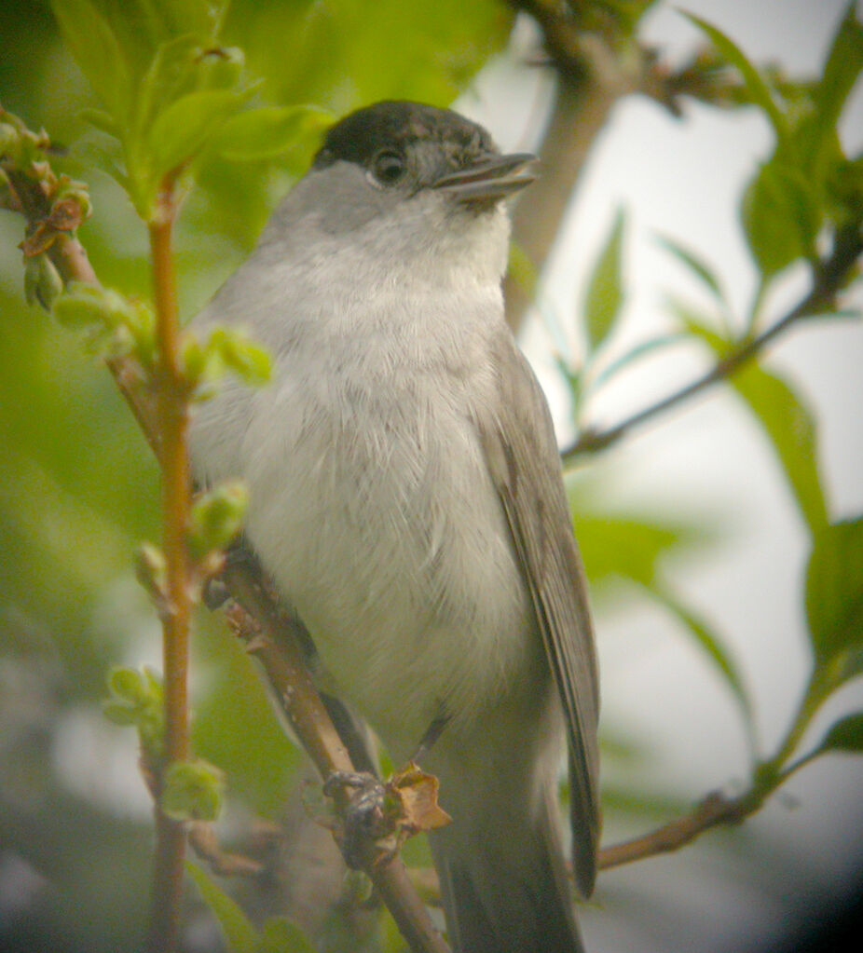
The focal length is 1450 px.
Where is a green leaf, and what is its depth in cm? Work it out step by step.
Location: (776, 423)
Edge pixels: (681, 308), (826, 523)
Apparent size = sqrt((826 - 681)^2 + (523 - 308)^2) = 259 px
Actual size: about 3.5 cm
Distance from the camera = focal length * actual size / apparent size = 1450 * 3.5 / 259 = 19.6 cm
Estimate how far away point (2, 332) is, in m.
0.181
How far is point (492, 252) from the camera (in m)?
0.220
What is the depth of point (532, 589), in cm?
20.7
